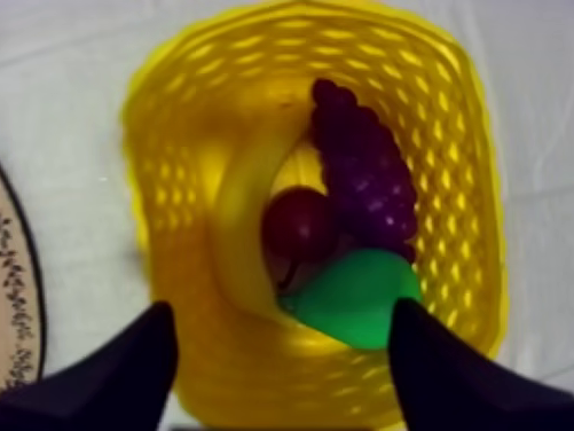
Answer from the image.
Q: Looking at this photo, what's the depth of the surface at (280, 331)?
A: 278 mm
Q: What distance separates the surface at (52, 114) from the camera?
A: 281 mm
Q: Taking depth into account, what's the distance between the surface at (435, 205) and the green toy pear at (355, 300)?
A: 77 mm
Q: How far away from the viewer does the yellow plastic lattice basket at (462, 149) sit?
A: 230 mm
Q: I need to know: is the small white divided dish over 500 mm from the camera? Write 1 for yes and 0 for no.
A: No small white divided dish visible
Q: Guess how far the small red fruit is from the lens.
A: 261 mm
